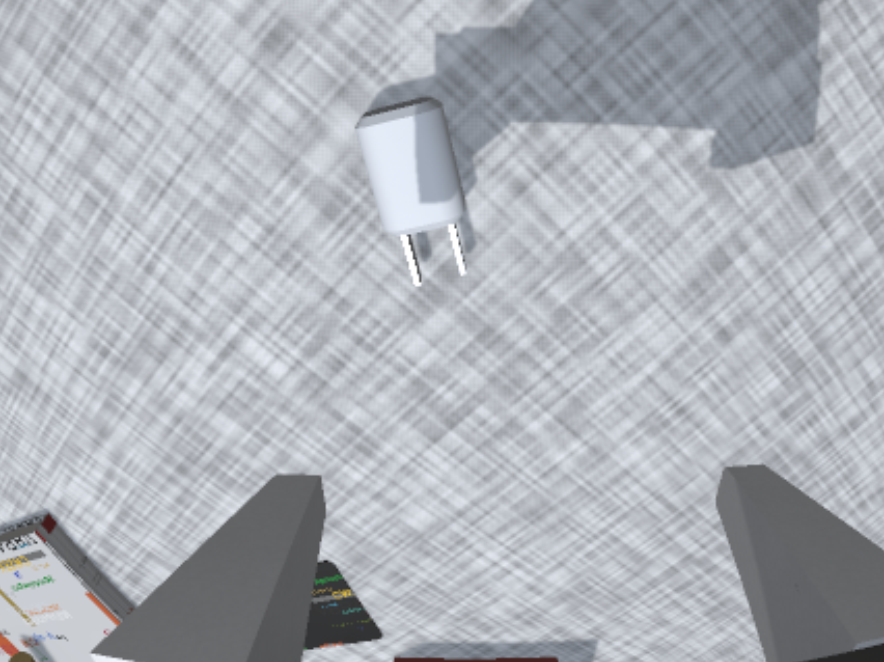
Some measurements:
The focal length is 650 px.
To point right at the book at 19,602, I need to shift 22.8 centimetres to the left and 16.1 centimetres down.
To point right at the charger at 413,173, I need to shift 2.2 centimetres to the left and 3.4 centimetres up.
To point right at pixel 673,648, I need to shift 8.9 centimetres to the right and 19.0 centimetres down.
